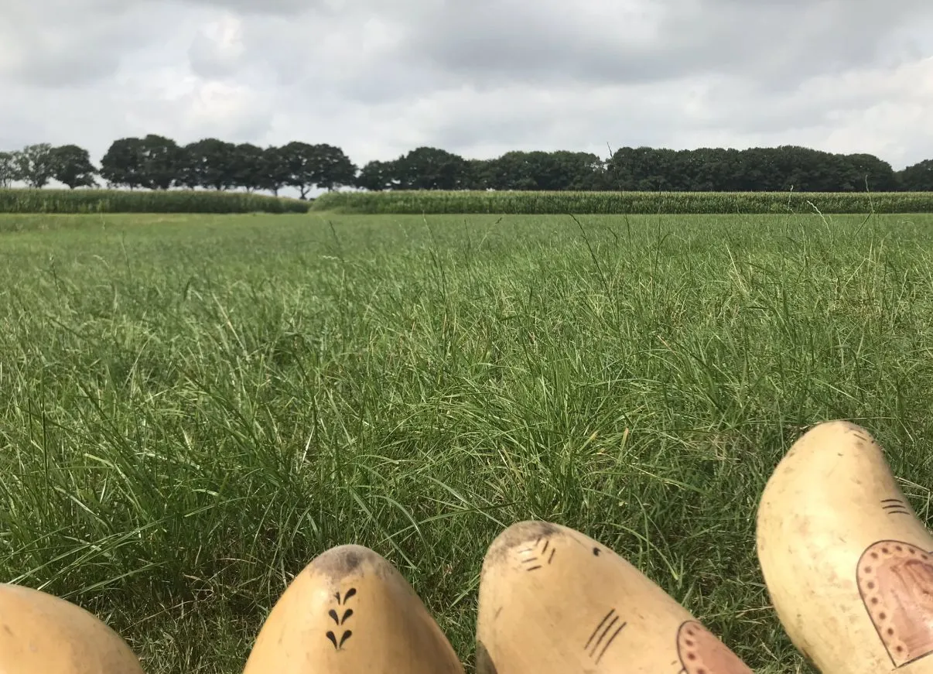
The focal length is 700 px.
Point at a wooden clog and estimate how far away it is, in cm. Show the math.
Pixel: (350, 622)
Edges: (266, 620), (439, 629)
Apparent size = sqrt((439 - 266)**2 + (629 - 620)**2) = 173 px
Real size ~ 8.5 cm
Distance = focal length * real size / apparent size = 700 * 8.5 / 173 = 34.4 cm
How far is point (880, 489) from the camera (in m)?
0.448
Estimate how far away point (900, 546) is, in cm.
41.5
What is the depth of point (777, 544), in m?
0.458
